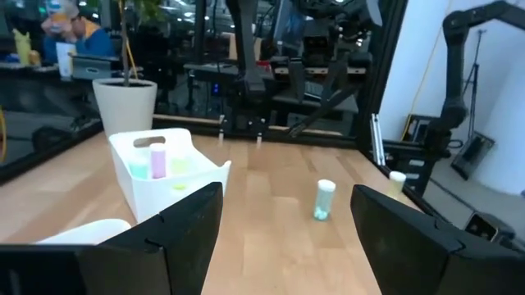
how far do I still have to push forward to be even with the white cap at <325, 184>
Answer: Close to 27 cm.
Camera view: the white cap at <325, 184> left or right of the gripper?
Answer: That's right.
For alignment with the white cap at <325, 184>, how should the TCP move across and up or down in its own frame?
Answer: You'd move 8 cm right and 13 cm down.
